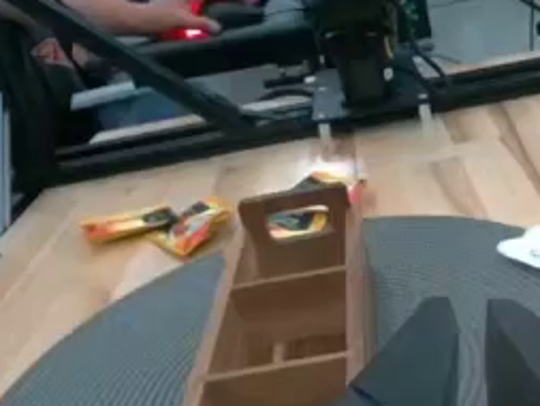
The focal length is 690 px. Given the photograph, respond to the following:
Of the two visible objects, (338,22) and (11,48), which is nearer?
(338,22)

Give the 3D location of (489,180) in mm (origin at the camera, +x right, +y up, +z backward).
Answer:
(179, 18, -541)

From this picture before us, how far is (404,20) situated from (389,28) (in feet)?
0.122

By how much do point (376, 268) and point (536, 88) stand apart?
0.370 metres

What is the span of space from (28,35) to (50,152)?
4.76 inches

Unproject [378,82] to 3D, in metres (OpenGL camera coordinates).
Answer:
(0.115, 0.126, -0.718)

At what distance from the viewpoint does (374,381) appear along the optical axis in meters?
0.073

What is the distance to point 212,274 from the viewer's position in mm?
509

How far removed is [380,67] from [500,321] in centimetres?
64.4

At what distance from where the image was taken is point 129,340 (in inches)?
17.97

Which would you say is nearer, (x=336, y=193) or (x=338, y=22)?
(x=336, y=193)

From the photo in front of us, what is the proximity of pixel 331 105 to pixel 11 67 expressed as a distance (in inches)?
12.56

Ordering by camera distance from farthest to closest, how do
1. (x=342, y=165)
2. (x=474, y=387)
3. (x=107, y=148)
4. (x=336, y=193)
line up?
(x=107, y=148), (x=342, y=165), (x=336, y=193), (x=474, y=387)

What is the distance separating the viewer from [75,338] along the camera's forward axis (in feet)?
1.567

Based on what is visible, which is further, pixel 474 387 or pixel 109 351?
pixel 109 351

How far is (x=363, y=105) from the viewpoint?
0.727m

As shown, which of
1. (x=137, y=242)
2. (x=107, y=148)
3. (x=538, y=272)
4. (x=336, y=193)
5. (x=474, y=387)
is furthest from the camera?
(x=107, y=148)

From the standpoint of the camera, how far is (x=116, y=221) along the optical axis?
629 millimetres

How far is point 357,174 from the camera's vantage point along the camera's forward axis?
2.031 feet

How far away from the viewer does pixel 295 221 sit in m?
0.459

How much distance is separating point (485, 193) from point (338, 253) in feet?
0.482

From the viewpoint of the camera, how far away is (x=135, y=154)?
30.83 inches

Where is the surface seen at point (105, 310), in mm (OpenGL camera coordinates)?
(-109, -74, -504)
